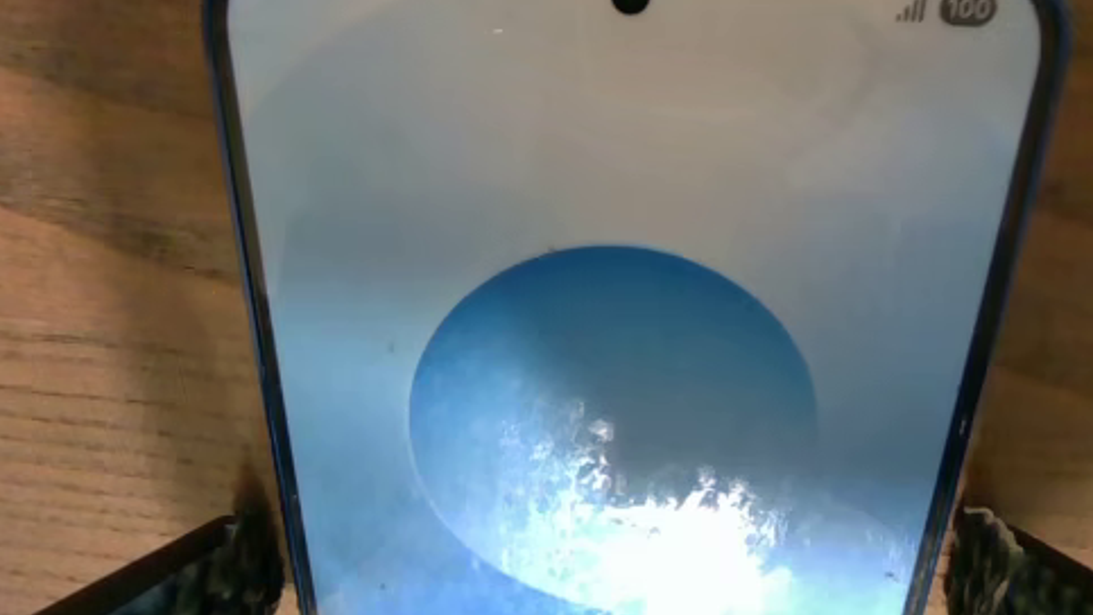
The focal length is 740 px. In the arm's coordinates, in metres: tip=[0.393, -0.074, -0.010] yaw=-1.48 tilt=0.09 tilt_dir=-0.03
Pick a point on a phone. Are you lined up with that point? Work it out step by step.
Phone: at (634, 154)
Going straight down, the gripper lands at: (609, 563)
Offset right in the picture: about 0.002 m
Offset up in the picture: about 0.054 m
Picture right, in the arm's axes = (cos(yaw), sin(yaw)) = (cos(-1.48), sin(-1.48)) = (0.091, -0.996)
Picture up, in the arm's axes = (-sin(yaw), cos(yaw)) = (0.996, 0.091)
Move = offset right * picture right + offset up * picture up = 0.002 * (0.091, -0.996) + 0.054 * (0.996, 0.091) = (0.054, 0.003) m
Target = tip + move = (0.393, -0.074) + (0.054, 0.003) = (0.447, -0.071) m
Length of the move = sqrt(0.054^2 + 0.003^2) = 0.054 m
Lined up (within 0.02 m)? 0.054 >= 0.02, so no
